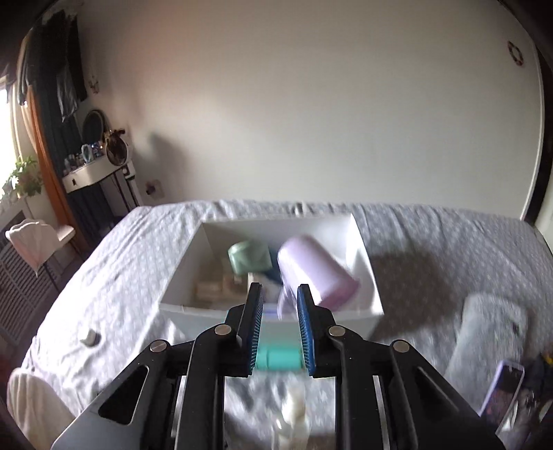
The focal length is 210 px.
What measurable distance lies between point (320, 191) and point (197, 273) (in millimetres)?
795

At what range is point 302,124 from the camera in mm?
847

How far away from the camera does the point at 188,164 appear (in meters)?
1.092

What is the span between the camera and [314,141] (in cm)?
88.4

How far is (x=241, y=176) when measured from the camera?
107.3 centimetres

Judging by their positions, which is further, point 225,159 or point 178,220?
point 225,159

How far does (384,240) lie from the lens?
48.4cm

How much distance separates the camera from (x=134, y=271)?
1.399ft

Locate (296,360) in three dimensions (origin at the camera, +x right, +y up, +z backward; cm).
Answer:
(2.5, -17.5, -25.6)

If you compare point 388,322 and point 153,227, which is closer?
point 388,322

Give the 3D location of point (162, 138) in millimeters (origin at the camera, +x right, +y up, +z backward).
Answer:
(-655, 540, -1012)

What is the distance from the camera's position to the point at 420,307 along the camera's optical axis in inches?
13.06

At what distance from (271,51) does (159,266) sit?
2.950 feet

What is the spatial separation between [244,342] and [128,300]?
0.425 meters

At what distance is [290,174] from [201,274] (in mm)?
746

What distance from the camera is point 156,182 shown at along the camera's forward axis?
122.0 cm

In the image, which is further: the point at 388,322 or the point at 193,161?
the point at 193,161

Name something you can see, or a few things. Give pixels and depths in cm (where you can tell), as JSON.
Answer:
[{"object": "phone", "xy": [504, 391]}, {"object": "shelf", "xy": [93, 172]}, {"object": "purple cup", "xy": [311, 270]}, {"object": "green container", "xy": [249, 258], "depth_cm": 36.7}, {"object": "box", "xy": [366, 262], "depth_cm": 29.8}, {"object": "grey pouch", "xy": [490, 332]}]
